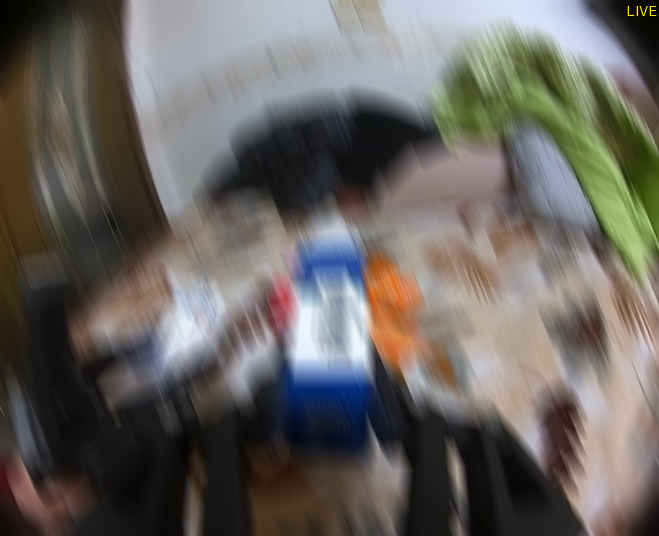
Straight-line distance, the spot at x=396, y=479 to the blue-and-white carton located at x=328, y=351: 5.1 in.
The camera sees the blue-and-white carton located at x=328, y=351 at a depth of 4.0 in.
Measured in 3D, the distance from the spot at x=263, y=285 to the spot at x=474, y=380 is 12.3 in.
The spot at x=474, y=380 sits 7.8 in from the camera.
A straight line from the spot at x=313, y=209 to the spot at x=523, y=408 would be 21.8 in long.
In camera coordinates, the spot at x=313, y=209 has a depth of 22.8 in.
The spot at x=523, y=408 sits 6.0 in from the camera.
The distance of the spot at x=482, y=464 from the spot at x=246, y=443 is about 2.8 in.
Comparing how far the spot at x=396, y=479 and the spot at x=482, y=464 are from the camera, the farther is the spot at x=396, y=479.
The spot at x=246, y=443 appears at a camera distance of 2.6 in.
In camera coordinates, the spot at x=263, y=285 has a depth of 15.1 in.
